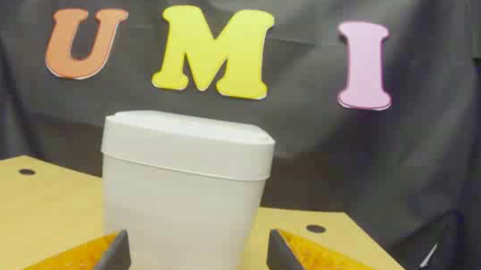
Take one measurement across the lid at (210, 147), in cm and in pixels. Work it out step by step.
True size ≈ 19.2 cm
Edges: (104, 132), (271, 156)
Size in pixels = √((271 - 104)² + (156 - 132)²) = 169 px
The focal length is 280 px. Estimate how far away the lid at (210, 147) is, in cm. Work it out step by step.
Distance = focal length · true size / size in pixels = 280 · 19.2 / 169 = 31.8 cm
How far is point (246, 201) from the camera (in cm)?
30.3
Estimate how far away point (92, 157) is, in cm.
88.8
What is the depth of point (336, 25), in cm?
76.3
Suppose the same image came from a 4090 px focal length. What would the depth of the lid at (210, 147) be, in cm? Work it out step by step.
Distance = focal length · true size / size in pixels = 4090 · 19.2 / 169 = 464.7 cm
